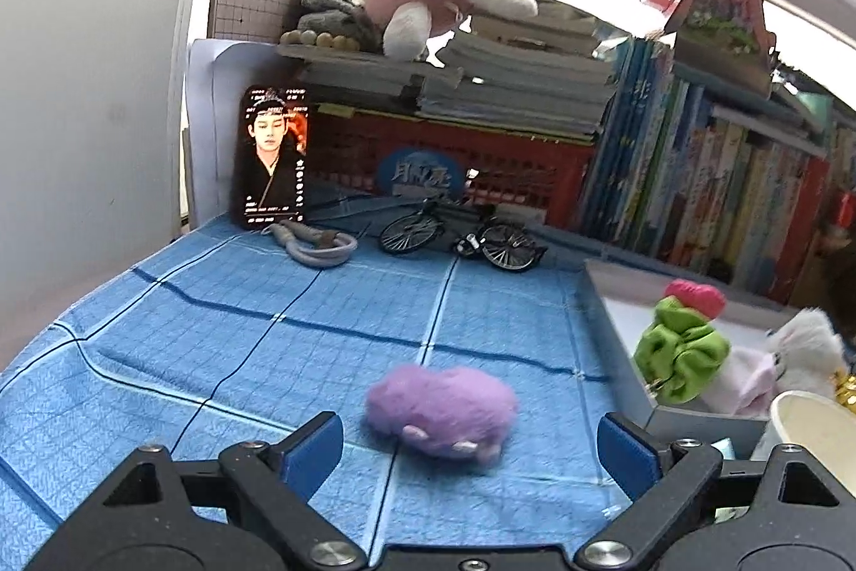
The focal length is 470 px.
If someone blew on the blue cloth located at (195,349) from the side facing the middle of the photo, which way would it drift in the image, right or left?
left
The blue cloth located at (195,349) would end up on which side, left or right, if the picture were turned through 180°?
right
